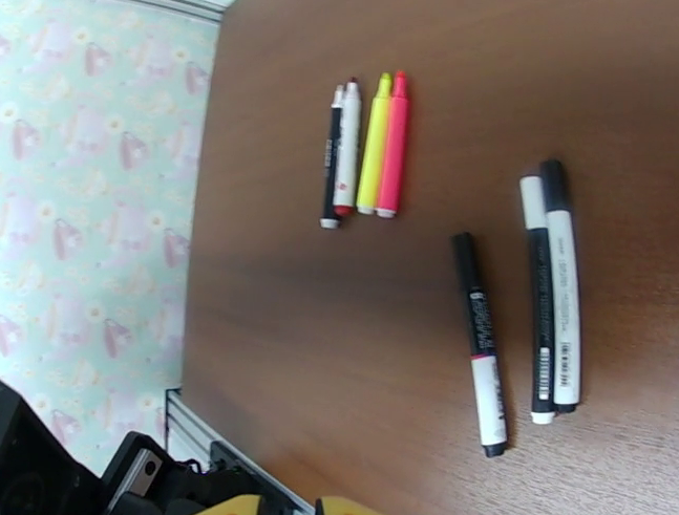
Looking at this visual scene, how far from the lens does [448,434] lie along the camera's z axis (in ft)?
0.938

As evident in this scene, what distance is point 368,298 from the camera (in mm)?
363

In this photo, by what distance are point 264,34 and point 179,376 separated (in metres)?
0.587

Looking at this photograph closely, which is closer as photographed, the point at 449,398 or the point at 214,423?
the point at 449,398

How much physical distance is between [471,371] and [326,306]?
0.164 meters

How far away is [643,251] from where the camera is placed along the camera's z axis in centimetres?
19.7

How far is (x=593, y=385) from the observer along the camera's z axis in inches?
8.34

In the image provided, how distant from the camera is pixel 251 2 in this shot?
2.007ft

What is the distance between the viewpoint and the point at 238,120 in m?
0.586

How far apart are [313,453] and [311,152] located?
30.0 cm

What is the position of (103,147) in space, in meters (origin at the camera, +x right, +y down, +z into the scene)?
(-0.388, -0.189, 0.643)

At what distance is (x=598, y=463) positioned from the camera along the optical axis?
0.198 m

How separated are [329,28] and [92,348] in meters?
0.599

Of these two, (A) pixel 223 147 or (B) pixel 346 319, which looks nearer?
(B) pixel 346 319

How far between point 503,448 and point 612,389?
3.21 inches

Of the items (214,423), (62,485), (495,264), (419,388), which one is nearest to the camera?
(62,485)

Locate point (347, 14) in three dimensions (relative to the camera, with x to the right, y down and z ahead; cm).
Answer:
(1.4, -25.8, 41.4)

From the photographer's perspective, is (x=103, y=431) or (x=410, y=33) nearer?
(x=410, y=33)

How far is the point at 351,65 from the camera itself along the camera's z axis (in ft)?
1.329

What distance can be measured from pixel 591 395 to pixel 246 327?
1.321 feet

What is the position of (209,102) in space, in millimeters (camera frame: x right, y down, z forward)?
(-213, -262, 686)

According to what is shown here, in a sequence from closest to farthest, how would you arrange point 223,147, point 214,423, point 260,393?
point 260,393
point 214,423
point 223,147

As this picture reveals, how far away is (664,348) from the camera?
0.180 meters
